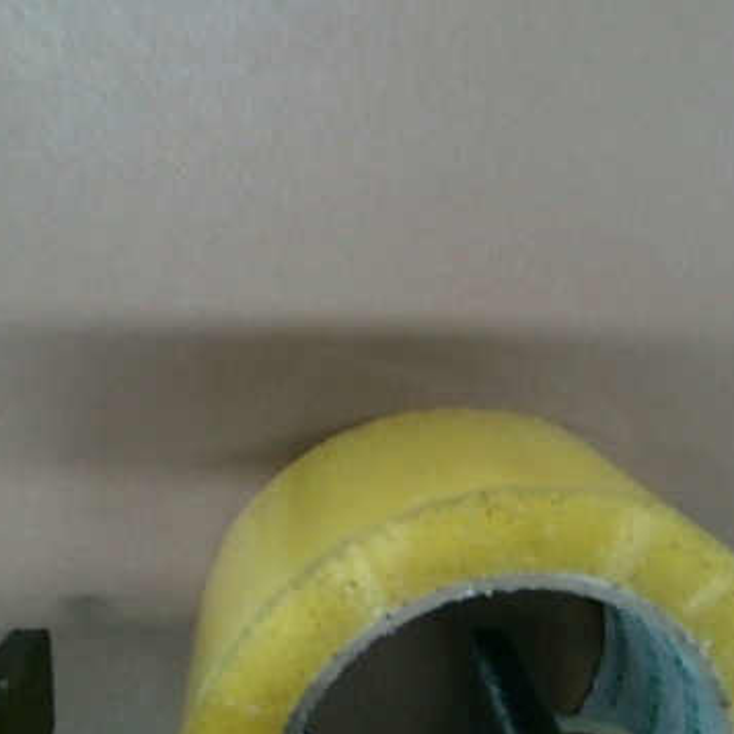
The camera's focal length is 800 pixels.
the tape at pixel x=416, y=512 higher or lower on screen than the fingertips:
higher
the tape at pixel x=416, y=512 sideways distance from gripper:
right by 2.6cm
